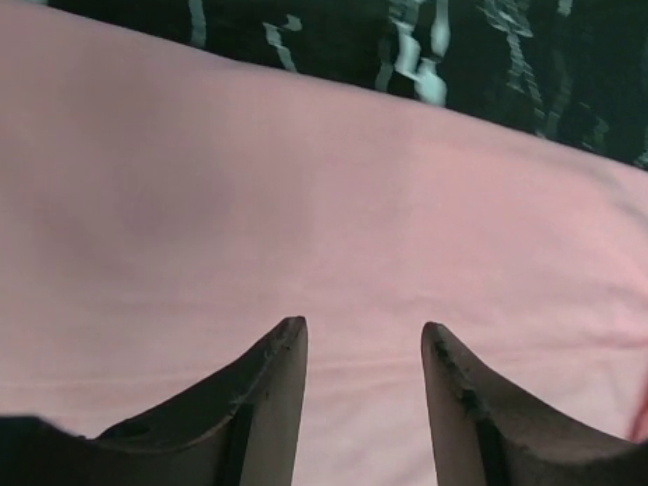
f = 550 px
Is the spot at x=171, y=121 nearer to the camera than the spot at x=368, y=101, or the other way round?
the spot at x=171, y=121
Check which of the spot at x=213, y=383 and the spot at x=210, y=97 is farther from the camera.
the spot at x=210, y=97
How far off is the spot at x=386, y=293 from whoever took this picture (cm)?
roughly 22 cm
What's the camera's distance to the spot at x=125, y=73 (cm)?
roughly 17 cm
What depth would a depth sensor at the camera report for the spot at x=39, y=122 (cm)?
roughly 16 cm
